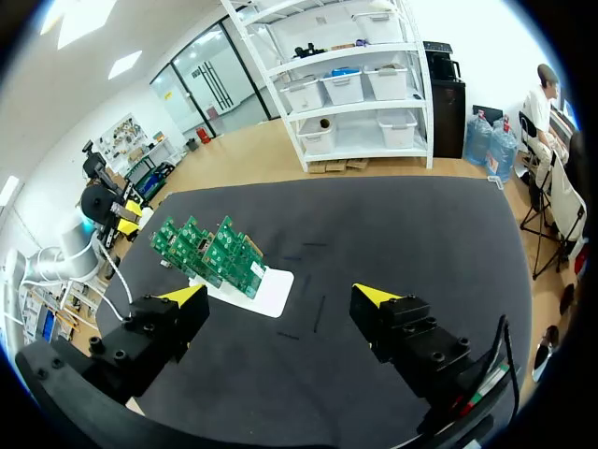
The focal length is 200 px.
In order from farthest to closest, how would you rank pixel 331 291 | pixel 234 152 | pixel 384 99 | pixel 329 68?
pixel 234 152
pixel 329 68
pixel 384 99
pixel 331 291

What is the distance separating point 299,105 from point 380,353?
1556mm

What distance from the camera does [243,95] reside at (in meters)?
3.17

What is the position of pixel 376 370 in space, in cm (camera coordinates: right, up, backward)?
(10.9, -18.7, -16.7)

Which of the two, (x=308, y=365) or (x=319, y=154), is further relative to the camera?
(x=319, y=154)

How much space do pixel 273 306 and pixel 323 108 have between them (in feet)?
4.49

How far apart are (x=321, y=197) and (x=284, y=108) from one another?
127.7 centimetres

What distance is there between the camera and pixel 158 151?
389.4cm

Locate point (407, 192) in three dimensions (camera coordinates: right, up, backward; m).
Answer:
(0.237, 0.049, -0.330)

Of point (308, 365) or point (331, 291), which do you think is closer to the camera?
point (308, 365)

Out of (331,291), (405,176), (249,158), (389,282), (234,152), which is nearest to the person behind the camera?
(389,282)

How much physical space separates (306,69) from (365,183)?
1664 millimetres

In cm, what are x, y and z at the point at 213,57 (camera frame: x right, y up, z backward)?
(-133.7, 295.1, -255.6)

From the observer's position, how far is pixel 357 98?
3.691 feet

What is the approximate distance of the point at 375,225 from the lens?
0.32 meters

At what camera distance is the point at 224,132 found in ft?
13.36

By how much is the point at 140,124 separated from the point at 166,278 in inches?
193.22

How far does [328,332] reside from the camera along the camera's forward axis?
22.9 centimetres

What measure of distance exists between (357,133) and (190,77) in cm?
370.1

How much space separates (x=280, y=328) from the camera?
10.07 inches

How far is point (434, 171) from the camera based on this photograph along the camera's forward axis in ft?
4.01

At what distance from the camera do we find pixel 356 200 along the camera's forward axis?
36.8cm

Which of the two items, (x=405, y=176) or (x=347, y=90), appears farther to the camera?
(x=347, y=90)
